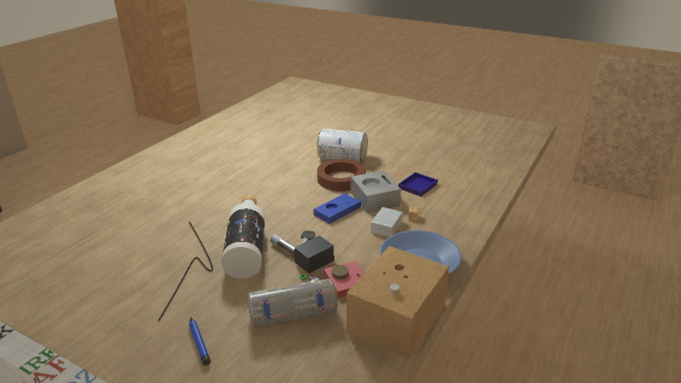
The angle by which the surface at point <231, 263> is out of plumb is 0°.
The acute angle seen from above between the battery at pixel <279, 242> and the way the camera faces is 45°.
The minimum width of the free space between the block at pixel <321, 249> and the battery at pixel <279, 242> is 0.9 centimetres.
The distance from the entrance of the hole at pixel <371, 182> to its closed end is 0.8 centimetres.
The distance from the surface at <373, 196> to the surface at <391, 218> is 7.1 centimetres.
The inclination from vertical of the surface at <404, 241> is 55°.
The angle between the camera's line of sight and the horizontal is 30°.
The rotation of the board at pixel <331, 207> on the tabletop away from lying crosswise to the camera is 44°.
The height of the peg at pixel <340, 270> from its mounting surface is 0.8 centimetres.
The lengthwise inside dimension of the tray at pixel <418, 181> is 6.4 centimetres.
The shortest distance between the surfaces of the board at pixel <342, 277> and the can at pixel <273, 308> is 1.1 centimetres.
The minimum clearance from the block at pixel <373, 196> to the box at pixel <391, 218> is 2.4 centimetres.
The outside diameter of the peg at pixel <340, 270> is 2.9 centimetres.
